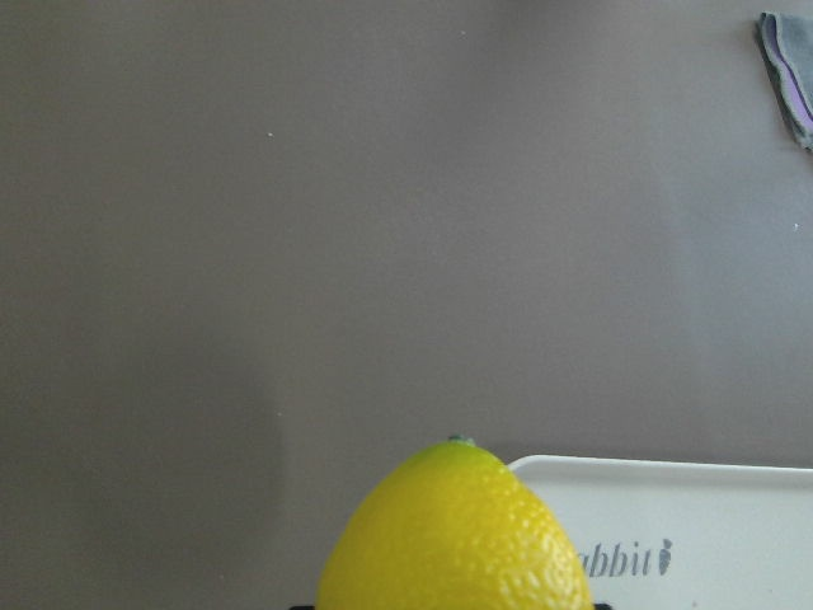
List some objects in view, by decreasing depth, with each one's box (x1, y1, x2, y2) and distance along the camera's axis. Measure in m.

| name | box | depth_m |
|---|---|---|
| gray cloth | [756, 13, 813, 150] | 0.481 |
| white plastic tray | [509, 456, 813, 610] | 0.293 |

